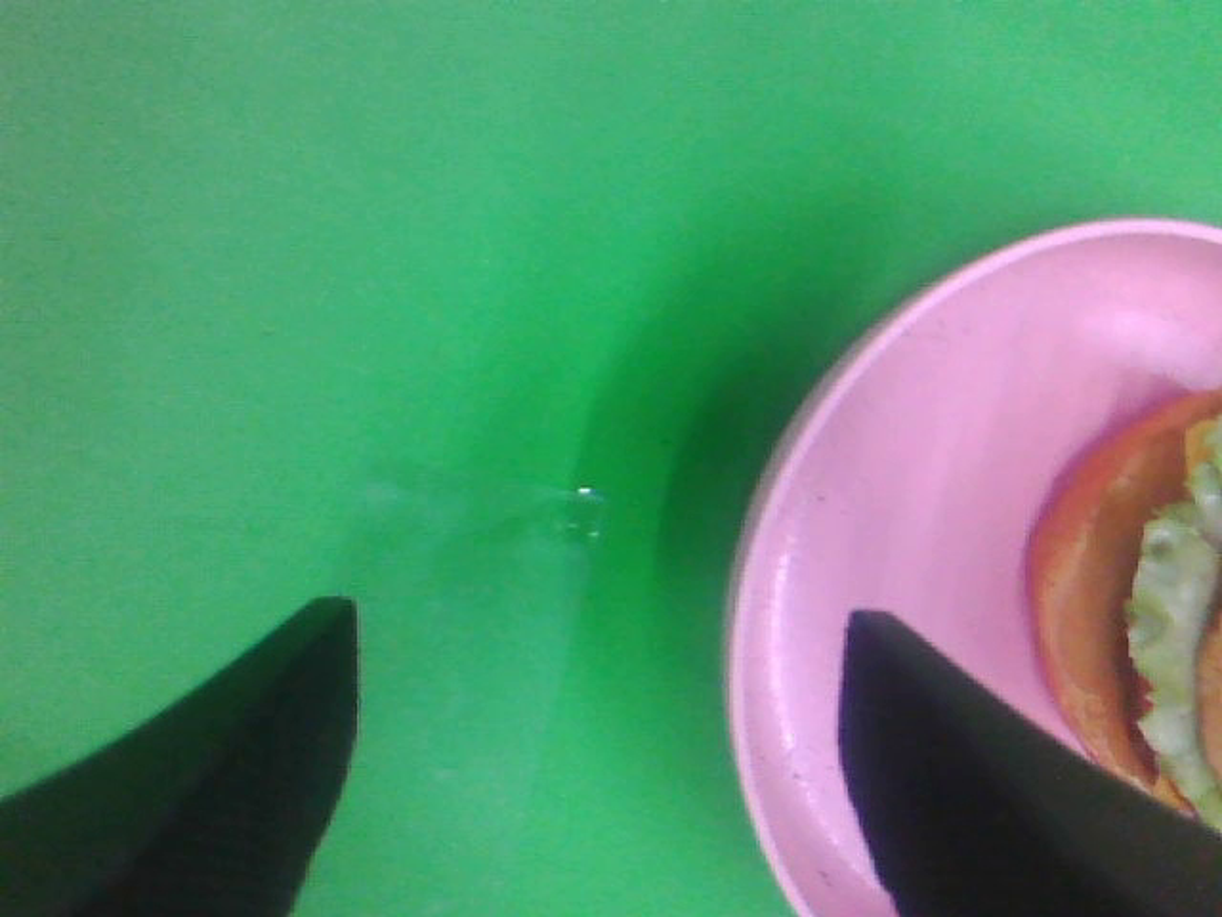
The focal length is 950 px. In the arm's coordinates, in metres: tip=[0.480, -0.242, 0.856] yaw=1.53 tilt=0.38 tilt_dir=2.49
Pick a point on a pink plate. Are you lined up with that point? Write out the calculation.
Pink plate: pixel (913, 469)
Where the gripper would land: (509, 543)
Offset right in the image ~ 0.093 m
Offset up in the image ~ 0.016 m
Image right, in the arm's axes = (cos(yaw), sin(yaw)) = (cos(1.53), sin(1.53)) = (0.041, 0.999)
Image up, in the arm's axes = (-sin(yaw), cos(yaw)) = (-0.999, 0.041)
Move = offset right * image right + offset up * image up = 0.093 * (0.041, 0.999) + 0.016 * (-0.999, 0.041) = (-0.012, 0.094) m
Target = tip + move = (0.480, -0.242) + (-0.012, 0.094) = (0.468, -0.148) m
Distance to move = sqrt((-0.012)**2 + 0.094**2) = 0.095 m
Lined up (within 0.02 m)? 0.095 >= 0.02, so no
